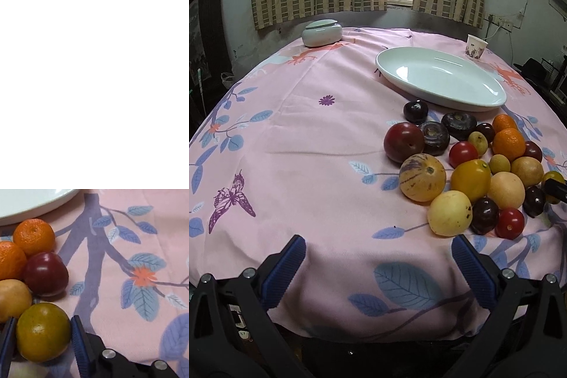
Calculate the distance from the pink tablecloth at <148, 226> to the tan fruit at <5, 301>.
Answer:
That's roughly 189 millimetres.
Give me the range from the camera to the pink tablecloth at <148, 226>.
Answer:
Its depth is about 216 millimetres.
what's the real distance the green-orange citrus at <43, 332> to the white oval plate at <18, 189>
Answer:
About 283 millimetres, straight-line.
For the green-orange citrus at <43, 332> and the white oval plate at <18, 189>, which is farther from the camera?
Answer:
The white oval plate sits farther back.
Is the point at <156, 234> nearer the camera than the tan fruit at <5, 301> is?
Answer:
no
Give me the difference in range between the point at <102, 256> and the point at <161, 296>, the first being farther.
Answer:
About 28 millimetres.
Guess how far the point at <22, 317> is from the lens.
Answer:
Approximately 109 millimetres.
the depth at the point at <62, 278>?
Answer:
The depth is 143 millimetres.
